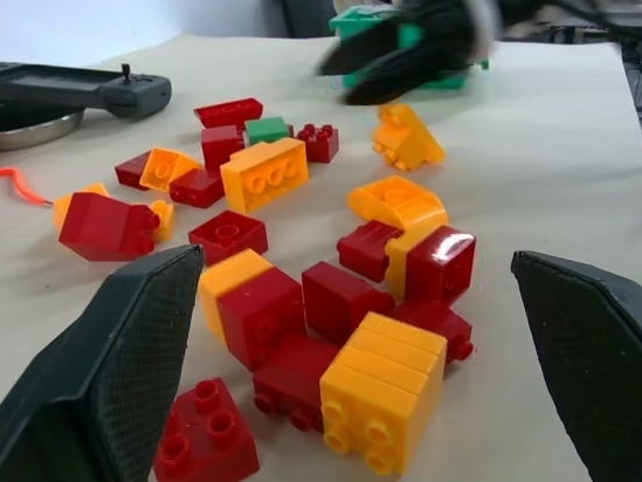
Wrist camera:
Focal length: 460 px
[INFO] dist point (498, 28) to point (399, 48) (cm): 6.7
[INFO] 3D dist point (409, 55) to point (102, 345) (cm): 28.9
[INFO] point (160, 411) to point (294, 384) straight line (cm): 10.0
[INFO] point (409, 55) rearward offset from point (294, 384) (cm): 12.9
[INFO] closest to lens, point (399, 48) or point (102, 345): point (102, 345)
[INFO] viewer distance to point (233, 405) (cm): 16.1
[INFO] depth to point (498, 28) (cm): 30.3
